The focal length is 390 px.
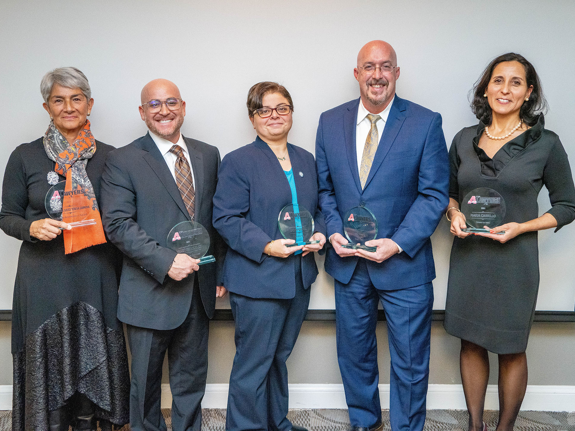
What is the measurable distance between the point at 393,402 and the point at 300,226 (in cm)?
105

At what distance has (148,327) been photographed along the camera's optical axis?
73.2 inches

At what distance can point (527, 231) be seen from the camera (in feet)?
6.34

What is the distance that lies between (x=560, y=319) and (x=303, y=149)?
1863 millimetres

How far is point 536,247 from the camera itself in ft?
6.49

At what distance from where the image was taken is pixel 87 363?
1957mm

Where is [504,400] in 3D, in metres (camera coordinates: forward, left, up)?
(2.05, -1.13, -0.97)

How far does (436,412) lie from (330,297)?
0.98 meters

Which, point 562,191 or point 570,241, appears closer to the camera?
point 562,191

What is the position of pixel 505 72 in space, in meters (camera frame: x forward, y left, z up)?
(1.97, -1.09, 0.72)

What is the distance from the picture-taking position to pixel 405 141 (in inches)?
76.0

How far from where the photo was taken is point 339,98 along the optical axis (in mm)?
2310

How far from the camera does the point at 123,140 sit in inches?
91.0

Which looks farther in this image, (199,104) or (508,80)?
(199,104)

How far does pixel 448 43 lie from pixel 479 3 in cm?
28

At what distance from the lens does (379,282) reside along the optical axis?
6.47ft

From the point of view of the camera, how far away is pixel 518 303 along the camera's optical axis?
76.0 inches

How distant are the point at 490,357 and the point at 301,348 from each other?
1.19 metres

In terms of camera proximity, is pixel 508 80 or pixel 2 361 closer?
pixel 508 80

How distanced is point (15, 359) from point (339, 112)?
2092mm

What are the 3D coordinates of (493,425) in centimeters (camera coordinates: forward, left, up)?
(232, -122, -124)
